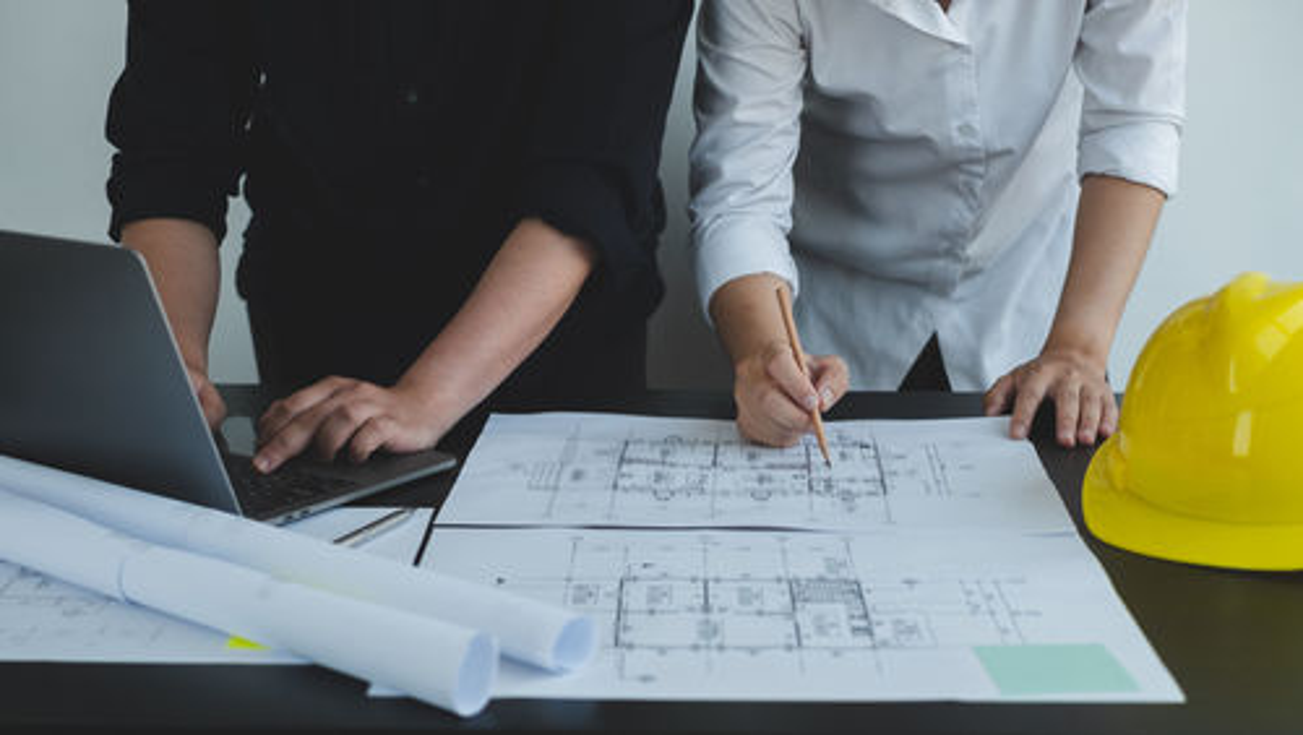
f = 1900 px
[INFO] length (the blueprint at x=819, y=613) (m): 0.42
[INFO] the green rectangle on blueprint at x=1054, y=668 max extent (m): 0.08
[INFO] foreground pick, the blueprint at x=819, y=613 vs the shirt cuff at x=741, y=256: blueprint
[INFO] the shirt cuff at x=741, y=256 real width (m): 0.08
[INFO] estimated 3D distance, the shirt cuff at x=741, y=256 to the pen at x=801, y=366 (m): 0.19
